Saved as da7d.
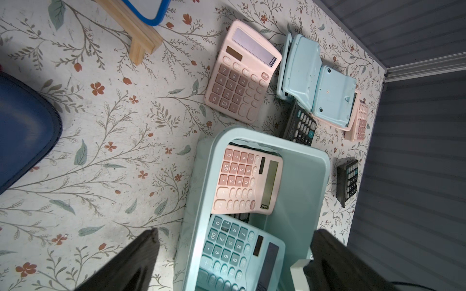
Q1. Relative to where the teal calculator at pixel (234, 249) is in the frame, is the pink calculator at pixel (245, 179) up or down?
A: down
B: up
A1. B

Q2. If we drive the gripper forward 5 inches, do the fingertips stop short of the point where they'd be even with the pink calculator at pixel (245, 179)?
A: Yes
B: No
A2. A

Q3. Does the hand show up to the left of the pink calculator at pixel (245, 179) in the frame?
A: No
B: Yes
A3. B

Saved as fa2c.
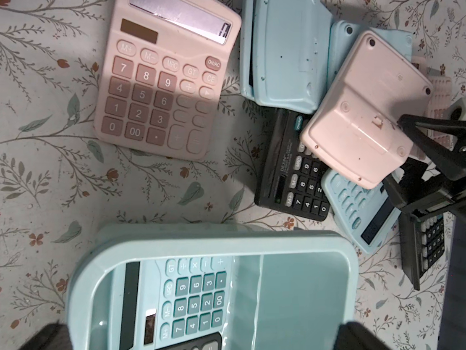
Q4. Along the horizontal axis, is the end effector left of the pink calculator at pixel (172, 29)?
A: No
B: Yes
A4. A

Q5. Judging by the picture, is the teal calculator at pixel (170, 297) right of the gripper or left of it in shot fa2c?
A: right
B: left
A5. B

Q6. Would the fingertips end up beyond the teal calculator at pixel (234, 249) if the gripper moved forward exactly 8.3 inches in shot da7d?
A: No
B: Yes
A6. B

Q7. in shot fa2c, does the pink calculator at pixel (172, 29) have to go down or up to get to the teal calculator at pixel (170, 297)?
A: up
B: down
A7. B

